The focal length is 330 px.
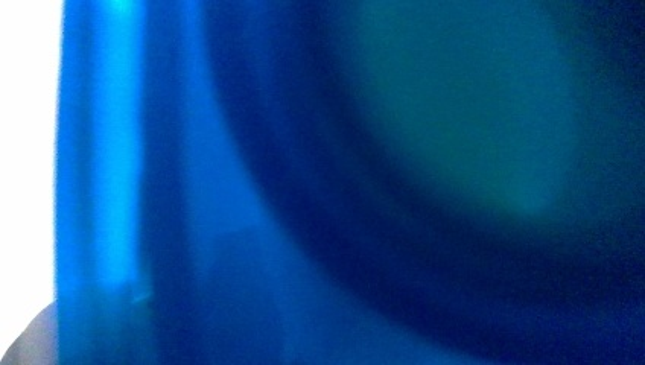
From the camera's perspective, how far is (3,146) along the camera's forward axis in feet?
0.701

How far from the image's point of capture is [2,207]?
20.5 centimetres
